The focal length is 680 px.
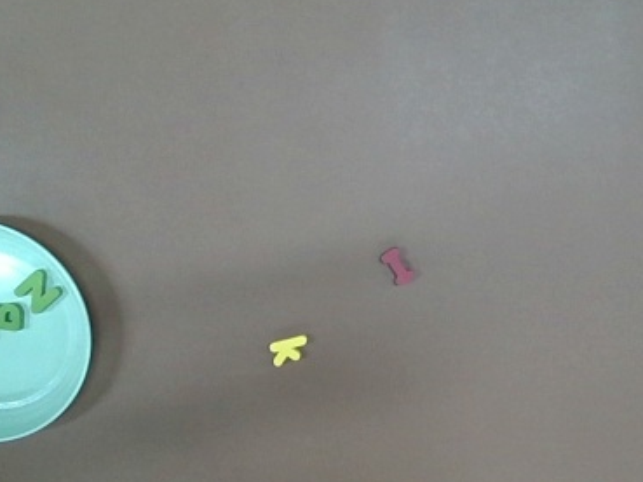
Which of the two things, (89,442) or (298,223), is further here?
(89,442)

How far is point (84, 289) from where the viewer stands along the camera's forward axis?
0.63 meters

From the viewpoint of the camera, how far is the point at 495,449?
605 millimetres

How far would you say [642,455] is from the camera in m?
0.59

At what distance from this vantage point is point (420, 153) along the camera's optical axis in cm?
58.4

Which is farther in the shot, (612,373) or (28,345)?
(28,345)

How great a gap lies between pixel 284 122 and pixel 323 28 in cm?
8.5

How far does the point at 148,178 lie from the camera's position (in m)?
0.61

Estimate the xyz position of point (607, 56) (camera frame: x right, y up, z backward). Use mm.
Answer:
(243, 158, -558)

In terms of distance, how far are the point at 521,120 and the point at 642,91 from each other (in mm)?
106

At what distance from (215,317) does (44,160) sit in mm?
199

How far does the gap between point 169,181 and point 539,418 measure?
395 millimetres

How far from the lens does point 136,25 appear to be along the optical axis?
0.60 metres

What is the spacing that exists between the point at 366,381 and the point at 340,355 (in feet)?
0.11

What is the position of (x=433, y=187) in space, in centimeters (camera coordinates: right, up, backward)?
(9.8, 4.7, -58.6)

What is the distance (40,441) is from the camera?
2.140ft

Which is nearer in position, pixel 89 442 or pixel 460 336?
pixel 460 336

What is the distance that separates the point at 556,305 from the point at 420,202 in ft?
0.50

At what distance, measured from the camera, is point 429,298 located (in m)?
0.60

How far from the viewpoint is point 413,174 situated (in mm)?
586

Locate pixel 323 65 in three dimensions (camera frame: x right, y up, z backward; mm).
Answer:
(3, 148, -586)
